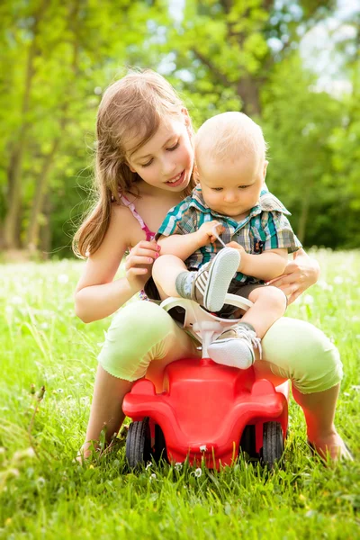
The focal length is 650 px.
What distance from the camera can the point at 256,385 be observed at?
217cm

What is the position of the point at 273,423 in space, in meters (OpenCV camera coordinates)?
(0.31, 0.51, 2.15)

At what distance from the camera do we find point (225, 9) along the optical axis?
2291cm

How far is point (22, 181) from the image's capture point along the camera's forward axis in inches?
821

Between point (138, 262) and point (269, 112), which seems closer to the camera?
point (138, 262)

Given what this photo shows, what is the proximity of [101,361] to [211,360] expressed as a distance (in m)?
0.39

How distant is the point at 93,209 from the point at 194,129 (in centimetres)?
64

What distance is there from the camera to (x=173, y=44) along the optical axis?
744 inches

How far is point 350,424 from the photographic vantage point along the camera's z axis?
2480mm

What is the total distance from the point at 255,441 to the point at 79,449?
2.18ft

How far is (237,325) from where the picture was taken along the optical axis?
7.01 feet

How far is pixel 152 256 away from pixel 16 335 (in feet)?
7.31

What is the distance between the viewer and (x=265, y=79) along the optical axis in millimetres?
24891

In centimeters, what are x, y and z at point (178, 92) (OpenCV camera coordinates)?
(-1, -82, 297)

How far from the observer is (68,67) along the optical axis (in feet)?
54.2

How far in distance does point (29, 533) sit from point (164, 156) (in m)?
1.40

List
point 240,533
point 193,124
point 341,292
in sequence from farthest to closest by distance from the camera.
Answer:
point 341,292
point 193,124
point 240,533

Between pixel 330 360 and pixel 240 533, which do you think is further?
pixel 330 360

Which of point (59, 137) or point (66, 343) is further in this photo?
point (59, 137)

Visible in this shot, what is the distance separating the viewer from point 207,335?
2275 millimetres

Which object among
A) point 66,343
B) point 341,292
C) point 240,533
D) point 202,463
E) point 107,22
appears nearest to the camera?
point 240,533

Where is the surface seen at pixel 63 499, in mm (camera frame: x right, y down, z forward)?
(-353, 696, 1957)

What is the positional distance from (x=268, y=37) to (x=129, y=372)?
82.3 feet
